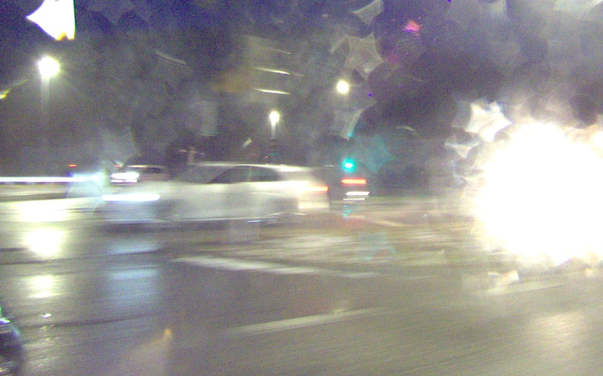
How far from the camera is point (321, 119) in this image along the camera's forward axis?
4150cm

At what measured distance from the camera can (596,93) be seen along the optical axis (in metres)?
10.1

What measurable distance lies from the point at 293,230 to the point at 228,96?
266 cm

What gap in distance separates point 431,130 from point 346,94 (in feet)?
64.1

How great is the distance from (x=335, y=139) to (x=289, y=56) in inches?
1344

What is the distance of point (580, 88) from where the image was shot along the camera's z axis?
10.5 metres

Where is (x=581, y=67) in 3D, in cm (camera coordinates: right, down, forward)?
(631, -262, 1038)

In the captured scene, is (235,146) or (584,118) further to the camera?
(584,118)

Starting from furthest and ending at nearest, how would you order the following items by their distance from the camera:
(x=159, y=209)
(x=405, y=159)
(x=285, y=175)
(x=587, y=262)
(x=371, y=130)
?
(x=371, y=130), (x=405, y=159), (x=285, y=175), (x=159, y=209), (x=587, y=262)

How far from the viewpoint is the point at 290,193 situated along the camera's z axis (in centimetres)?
1102

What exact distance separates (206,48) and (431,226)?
5.64 metres

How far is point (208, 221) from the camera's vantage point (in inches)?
404

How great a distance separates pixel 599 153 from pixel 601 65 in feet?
6.04

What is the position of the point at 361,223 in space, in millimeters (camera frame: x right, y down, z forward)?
(1266, 719, 10011)

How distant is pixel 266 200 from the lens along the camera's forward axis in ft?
35.4

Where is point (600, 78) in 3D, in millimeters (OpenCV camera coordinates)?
(6668, -2337, 10257)

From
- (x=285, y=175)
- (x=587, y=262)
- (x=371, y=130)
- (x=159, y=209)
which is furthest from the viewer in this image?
(x=371, y=130)

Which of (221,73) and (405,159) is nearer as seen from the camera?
(221,73)

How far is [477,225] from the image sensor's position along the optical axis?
10184mm

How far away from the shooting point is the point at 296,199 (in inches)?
438

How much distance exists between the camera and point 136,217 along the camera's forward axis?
977 cm

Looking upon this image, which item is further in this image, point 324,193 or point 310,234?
point 324,193

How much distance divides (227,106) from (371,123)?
3412 centimetres
